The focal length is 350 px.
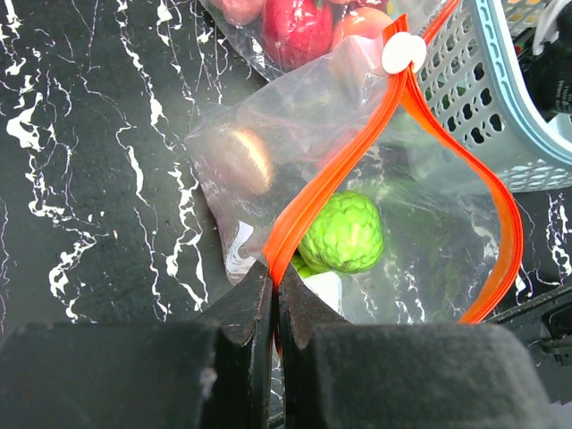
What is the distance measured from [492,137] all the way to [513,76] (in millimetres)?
48

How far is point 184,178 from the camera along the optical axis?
36.6 cm

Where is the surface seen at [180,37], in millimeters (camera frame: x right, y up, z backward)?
(-107, 194, -377)

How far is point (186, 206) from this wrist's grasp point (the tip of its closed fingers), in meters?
0.237

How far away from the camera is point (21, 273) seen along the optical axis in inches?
12.86

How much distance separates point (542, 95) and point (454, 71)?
0.250ft

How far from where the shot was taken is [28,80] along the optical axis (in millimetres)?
341

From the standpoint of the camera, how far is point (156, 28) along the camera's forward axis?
1.222 ft

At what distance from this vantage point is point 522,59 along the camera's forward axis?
0.289 m

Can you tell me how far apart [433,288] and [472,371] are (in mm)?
428

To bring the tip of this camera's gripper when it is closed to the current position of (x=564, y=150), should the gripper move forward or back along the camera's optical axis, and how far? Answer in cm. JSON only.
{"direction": "forward", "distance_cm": 9.1}

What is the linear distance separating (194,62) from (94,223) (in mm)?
200

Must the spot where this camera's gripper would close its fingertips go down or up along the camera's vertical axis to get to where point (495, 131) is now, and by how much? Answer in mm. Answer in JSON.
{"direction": "up", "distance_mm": 84}

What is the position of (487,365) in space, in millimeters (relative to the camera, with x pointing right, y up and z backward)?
(19, -13, -31)

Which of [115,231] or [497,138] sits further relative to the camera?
[115,231]

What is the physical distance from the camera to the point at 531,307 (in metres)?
0.445

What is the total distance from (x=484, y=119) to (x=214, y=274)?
28.2 centimetres

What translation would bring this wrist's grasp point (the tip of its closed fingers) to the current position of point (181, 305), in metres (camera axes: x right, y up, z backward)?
(-0.097, -0.071, -0.206)

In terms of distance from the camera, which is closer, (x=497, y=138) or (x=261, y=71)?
(x=497, y=138)

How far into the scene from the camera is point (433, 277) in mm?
418

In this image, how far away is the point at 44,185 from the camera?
13.27 inches

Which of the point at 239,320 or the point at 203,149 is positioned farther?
the point at 203,149

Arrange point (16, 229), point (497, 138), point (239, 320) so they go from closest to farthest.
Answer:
point (239, 320), point (497, 138), point (16, 229)

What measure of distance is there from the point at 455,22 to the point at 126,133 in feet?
1.055

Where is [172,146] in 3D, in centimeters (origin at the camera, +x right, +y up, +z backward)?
(-11.2, 7.4, -36.6)

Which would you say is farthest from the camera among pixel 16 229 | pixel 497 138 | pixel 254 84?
pixel 254 84

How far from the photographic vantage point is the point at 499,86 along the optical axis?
0.245 m
